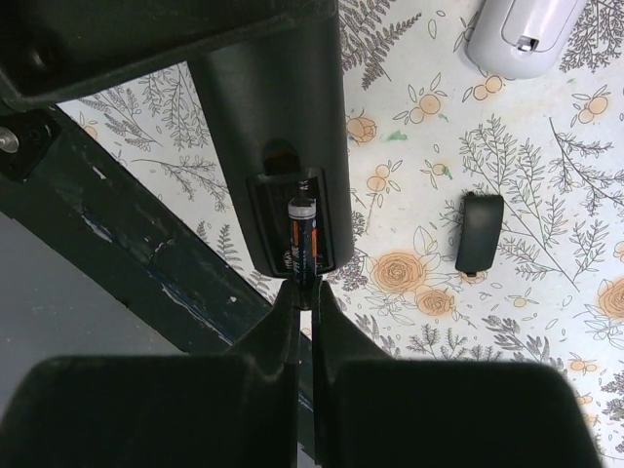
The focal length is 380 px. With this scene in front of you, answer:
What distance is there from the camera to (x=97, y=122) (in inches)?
10.65

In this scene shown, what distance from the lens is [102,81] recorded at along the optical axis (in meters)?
0.09

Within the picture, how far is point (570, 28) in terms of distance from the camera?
0.19 meters

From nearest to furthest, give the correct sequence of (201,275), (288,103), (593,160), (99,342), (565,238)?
(288,103), (593,160), (565,238), (201,275), (99,342)

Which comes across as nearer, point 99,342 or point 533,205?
point 533,205

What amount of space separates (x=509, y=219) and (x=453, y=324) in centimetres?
10.2

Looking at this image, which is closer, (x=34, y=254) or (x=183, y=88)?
(x=183, y=88)

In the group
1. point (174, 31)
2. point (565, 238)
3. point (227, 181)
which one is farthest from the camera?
point (565, 238)

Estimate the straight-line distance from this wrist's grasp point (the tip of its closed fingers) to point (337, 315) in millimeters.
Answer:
46

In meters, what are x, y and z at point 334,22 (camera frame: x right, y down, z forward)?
(0.006, -0.061, 0.108)

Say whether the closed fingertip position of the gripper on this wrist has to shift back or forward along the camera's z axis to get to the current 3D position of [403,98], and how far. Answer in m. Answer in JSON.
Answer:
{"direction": "forward", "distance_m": 0.084}

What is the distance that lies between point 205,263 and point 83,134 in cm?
13.4

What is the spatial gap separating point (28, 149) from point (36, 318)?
202 mm

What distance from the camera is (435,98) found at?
230 millimetres

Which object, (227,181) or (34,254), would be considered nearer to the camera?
(227,181)

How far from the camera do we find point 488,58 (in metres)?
0.20

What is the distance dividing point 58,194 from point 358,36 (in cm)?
26.4

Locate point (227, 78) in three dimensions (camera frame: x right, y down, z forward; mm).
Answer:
(-25, -46, 111)

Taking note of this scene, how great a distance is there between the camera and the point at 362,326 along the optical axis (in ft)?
1.10

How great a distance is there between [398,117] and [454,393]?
22.9 centimetres

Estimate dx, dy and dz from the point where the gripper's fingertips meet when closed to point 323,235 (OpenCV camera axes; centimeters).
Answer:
(0.6, -2.0, 0.1)

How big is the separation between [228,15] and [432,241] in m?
0.22

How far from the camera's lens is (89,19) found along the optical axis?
0.296ft

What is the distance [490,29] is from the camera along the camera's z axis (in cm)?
19.3

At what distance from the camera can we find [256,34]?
0.10 meters

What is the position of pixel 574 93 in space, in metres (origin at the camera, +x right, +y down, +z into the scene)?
(0.151, -0.083, 0.217)

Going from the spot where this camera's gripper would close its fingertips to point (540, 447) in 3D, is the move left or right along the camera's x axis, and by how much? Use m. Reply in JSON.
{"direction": "right", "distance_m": 0.019}
